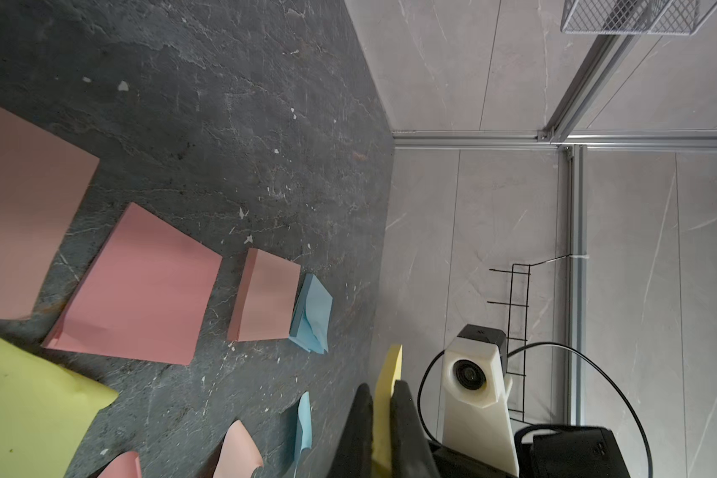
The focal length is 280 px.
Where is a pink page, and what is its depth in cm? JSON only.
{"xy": [134, 310], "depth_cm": 16.4}
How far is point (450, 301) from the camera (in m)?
0.746
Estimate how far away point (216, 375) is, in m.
0.232
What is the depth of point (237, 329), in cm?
24.0
